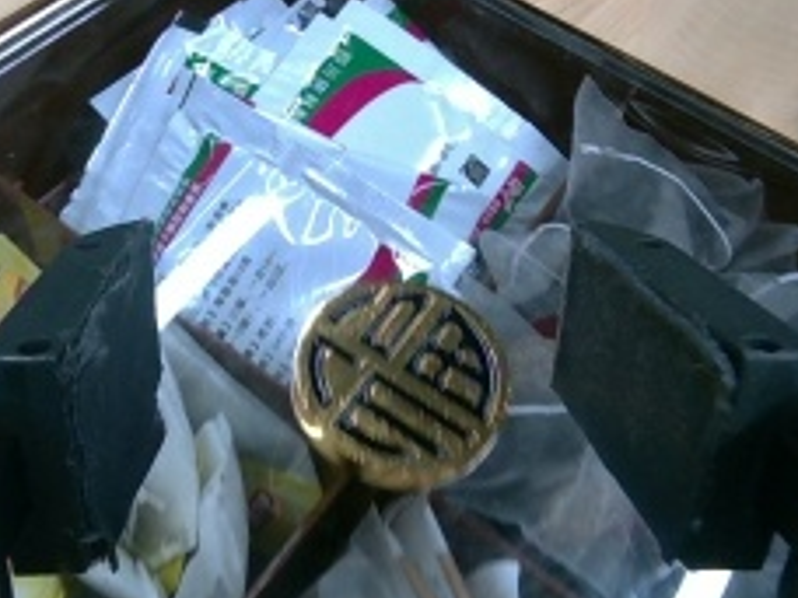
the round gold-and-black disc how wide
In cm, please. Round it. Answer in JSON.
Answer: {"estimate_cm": 3}
